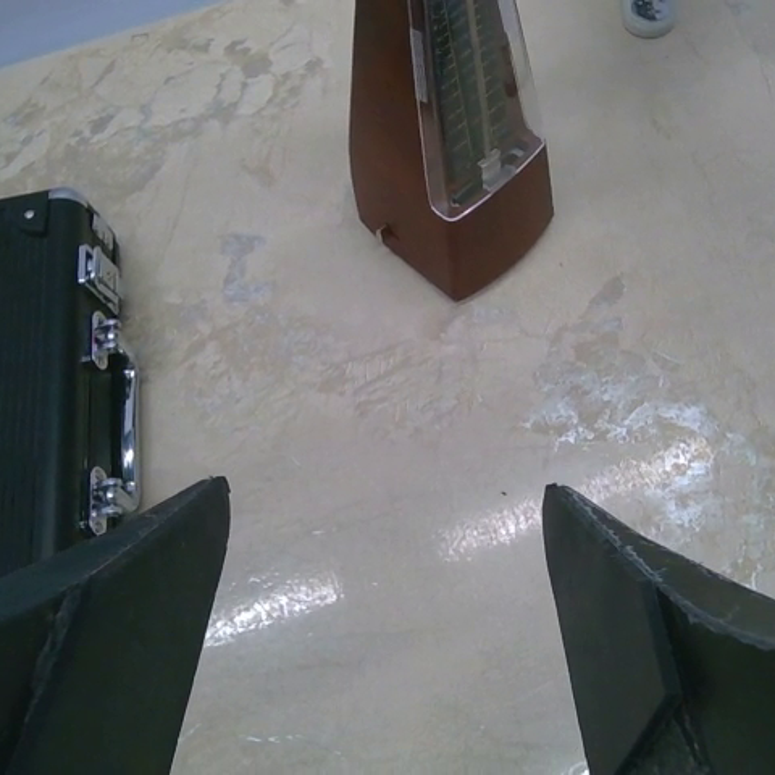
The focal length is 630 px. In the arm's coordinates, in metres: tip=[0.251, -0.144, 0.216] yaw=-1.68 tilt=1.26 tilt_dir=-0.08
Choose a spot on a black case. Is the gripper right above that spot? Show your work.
Black case: at (13, 362)
Spot straight below the gripper: (437, 593)
Offset right in the picture: about -0.221 m
Offset up in the picture: about 0.113 m
Picture right, in the arm's axes = (cos(yaw), sin(yaw)) = (cos(-1.68), sin(-1.68)) = (-0.109, -0.994)
Picture up, in the arm's axes = (-sin(yaw), cos(yaw)) = (0.994, -0.109)
Move = offset right * picture right + offset up * picture up = -0.221 * (-0.109, -0.994) + 0.113 * (0.994, -0.109) = (0.136, 0.207) m
Target = tip + move = (0.251, -0.144) + (0.136, 0.207) = (0.387, 0.063) m
Length of the move = sqrt(0.136^2 + 0.207^2) = 0.248 m
Lined up (within 0.02 m)? 0.248 >= 0.02, so no
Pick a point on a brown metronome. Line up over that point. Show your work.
Brown metronome: at (448, 149)
Spot straight below the gripper: (437, 593)
Offset right in the picture: about 0.014 m
Offset up in the picture: about 0.203 m
Picture right, in the arm's axes = (cos(yaw), sin(yaw)) = (cos(-1.68), sin(-1.68)) = (-0.109, -0.994)
Picture up, in the arm's axes = (-sin(yaw), cos(yaw)) = (0.994, -0.109)
Move = offset right * picture right + offset up * picture up = 0.014 * (-0.109, -0.994) + 0.203 * (0.994, -0.109) = (0.200, -0.036) m
Target = tip + move = (0.251, -0.144) + (0.200, -0.036) = (0.451, -0.180) m
Length of the move = sqrt(0.200^2 + (-0.036)^2) = 0.203 m
Lined up to begin with (within 0.02 m)? 0.203 >= 0.02, so no
